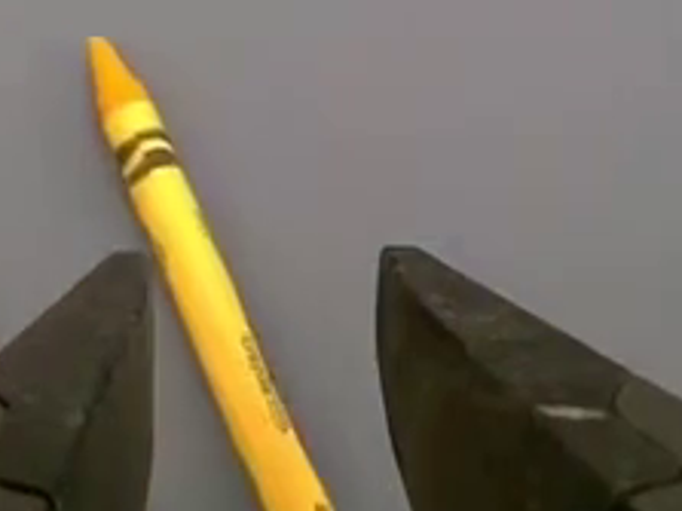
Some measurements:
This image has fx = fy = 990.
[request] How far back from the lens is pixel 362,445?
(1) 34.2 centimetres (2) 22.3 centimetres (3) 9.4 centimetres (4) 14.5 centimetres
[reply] (4) 14.5 centimetres
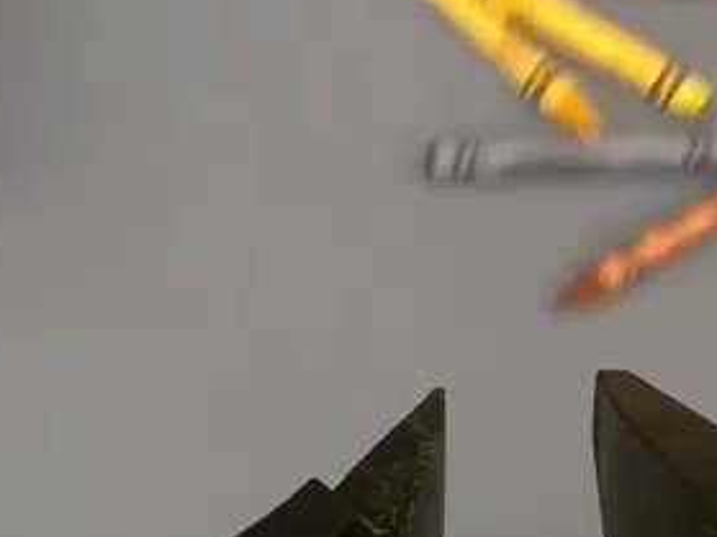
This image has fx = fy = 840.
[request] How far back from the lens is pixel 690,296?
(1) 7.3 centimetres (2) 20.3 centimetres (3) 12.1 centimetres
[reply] (2) 20.3 centimetres
